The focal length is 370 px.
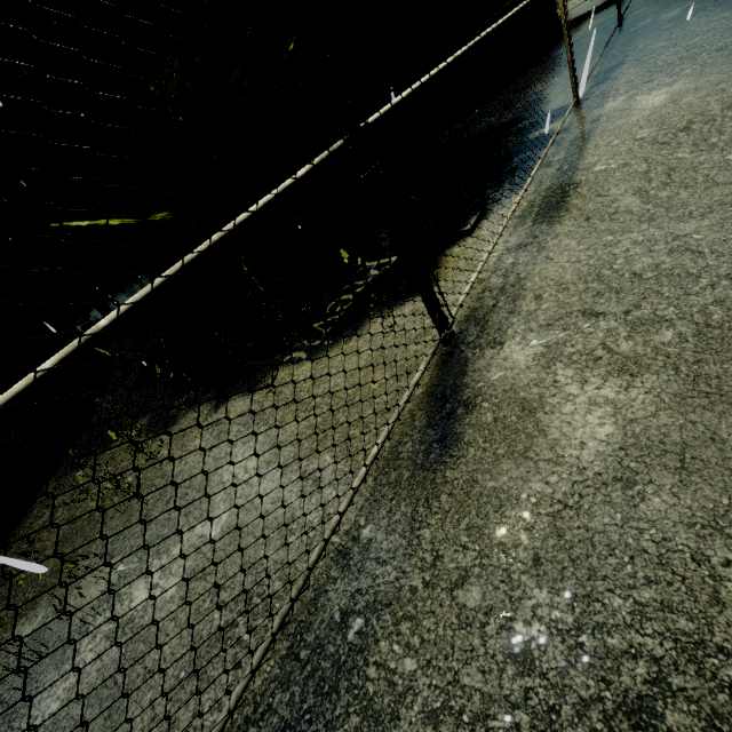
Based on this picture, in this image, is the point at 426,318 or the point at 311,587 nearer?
the point at 311,587

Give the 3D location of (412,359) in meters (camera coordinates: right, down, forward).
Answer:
(0.36, -0.05, 2.81)

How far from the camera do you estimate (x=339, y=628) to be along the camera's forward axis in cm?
162

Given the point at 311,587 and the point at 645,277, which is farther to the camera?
the point at 645,277

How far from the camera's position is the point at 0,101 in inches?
131

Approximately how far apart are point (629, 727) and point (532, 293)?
235 centimetres

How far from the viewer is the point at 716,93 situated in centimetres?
370

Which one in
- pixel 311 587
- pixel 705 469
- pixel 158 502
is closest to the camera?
pixel 705 469

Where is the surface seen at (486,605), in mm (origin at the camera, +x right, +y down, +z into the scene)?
(475, 942, 1439)

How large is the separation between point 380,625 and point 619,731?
84cm

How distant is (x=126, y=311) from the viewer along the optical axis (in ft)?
3.90

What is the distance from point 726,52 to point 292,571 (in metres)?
7.16

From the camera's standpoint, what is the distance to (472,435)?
2035 millimetres

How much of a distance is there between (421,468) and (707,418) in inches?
51.1

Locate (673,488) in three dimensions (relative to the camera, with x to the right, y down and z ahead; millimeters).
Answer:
(1203, 482, 1434)

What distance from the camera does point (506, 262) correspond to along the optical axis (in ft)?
10.4

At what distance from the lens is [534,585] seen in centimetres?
142

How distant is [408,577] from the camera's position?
64.7 inches

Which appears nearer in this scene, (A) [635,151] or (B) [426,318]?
(B) [426,318]

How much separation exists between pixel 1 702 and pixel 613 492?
12.2 ft

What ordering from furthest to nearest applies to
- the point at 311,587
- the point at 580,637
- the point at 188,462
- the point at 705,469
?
the point at 188,462, the point at 311,587, the point at 705,469, the point at 580,637

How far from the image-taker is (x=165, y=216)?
3.74 meters

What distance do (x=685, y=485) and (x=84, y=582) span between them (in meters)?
3.80
